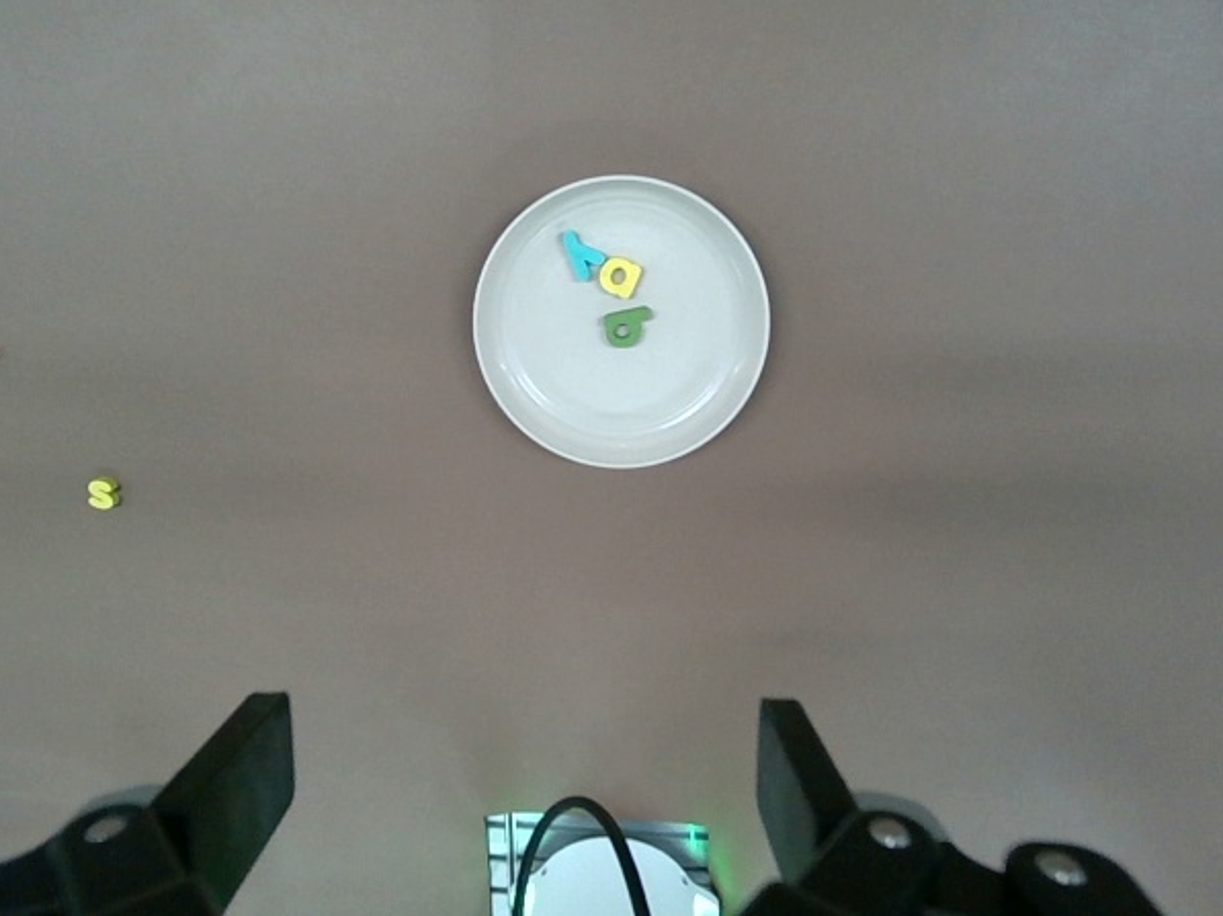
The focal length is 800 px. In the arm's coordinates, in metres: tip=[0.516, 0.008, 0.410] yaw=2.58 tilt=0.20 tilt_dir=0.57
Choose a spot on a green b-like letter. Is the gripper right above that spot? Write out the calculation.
Green b-like letter: pixel (623, 326)
Going straight down, the gripper lands at: (613, 342)
Error right in the picture: about 0.007 m
Error up in the picture: about 0.011 m
Picture right, in the arm's axes = (cos(yaw), sin(yaw)) = (cos(2.58), sin(2.58)) = (-0.846, 0.533)
Picture up, in the arm's axes = (-sin(yaw), cos(yaw)) = (-0.533, -0.846)
Move = error right * picture right + error up * picture up = 0.007 * (-0.846, 0.533) + 0.011 * (-0.533, -0.846) = (-0.012, -0.006) m
Goal = tip + move = (0.516, 0.008) + (-0.012, -0.006) = (0.504, 0.002) m
Length of the move = sqrt((-0.012)^2 + (-0.006)^2) = 0.013 m
Lined up (within 0.02 m)? 0.013 < 0.02, so yes
